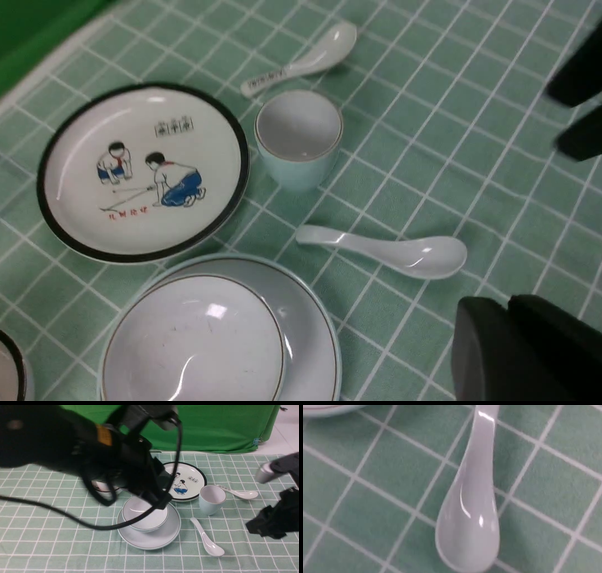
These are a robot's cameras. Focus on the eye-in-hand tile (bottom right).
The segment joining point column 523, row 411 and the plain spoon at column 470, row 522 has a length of 3.3 in.
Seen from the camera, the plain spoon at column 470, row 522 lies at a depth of 11.3 in.
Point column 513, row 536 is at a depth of 11.8 in.
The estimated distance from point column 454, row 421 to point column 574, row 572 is 5.0 in.
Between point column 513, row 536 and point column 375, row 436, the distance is 4.5 in.
